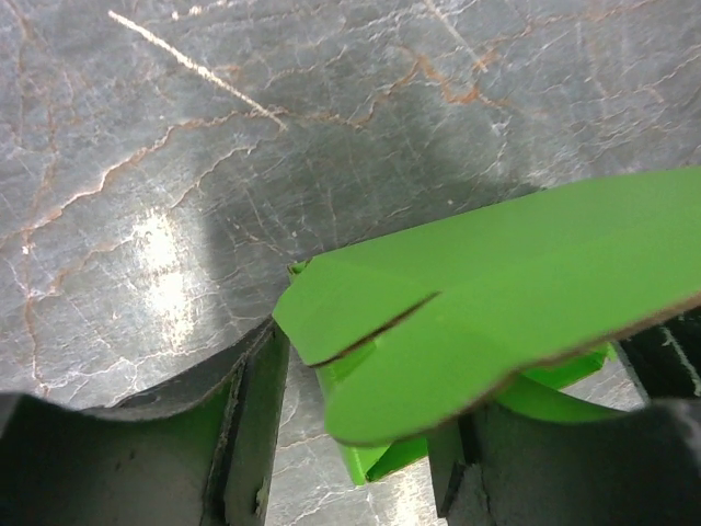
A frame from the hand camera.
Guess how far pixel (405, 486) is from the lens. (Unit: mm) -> roughly 204 mm
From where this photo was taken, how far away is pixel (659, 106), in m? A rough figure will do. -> roughly 0.21 m
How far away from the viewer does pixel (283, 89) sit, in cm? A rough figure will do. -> roughly 16 cm
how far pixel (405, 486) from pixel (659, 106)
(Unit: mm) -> roughly 221 mm
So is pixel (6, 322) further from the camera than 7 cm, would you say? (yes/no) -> yes
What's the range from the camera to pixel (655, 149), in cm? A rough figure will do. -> roughly 21 cm
